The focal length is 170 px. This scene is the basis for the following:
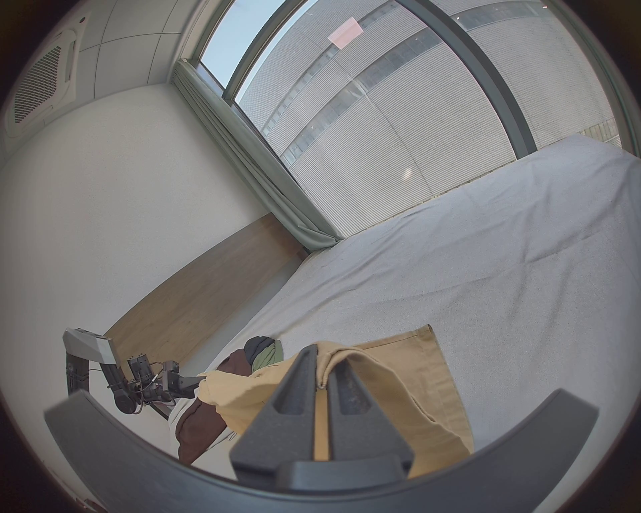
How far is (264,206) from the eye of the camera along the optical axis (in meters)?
1.333

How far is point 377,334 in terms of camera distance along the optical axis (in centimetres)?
33.7

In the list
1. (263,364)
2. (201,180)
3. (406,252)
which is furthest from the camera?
(201,180)

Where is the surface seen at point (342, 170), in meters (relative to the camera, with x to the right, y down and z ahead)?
(0.150, -0.568, 1.052)

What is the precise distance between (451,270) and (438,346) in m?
0.199

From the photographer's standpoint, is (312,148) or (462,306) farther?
(312,148)

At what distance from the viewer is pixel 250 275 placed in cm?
108.0

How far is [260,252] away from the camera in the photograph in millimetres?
1180

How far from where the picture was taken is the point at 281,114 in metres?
1.017

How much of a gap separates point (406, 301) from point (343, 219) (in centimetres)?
93.8

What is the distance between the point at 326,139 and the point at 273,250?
2.787 feet

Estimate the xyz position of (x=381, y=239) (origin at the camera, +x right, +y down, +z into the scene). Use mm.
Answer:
(289, -80, 772)

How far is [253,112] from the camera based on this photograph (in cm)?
109.0

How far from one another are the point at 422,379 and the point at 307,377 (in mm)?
241

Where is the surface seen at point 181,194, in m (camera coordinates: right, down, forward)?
(-0.924, -0.418, 0.930)

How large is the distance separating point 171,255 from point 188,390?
844 mm

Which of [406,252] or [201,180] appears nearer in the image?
[406,252]

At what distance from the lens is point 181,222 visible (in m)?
0.901

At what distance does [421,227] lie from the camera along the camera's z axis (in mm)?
615

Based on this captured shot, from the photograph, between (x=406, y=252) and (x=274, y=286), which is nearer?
(x=406, y=252)

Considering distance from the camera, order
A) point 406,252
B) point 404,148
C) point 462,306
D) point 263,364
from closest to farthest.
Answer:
point 462,306, point 263,364, point 406,252, point 404,148

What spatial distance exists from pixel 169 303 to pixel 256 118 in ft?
4.704

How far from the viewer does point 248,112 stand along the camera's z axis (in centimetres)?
110.5
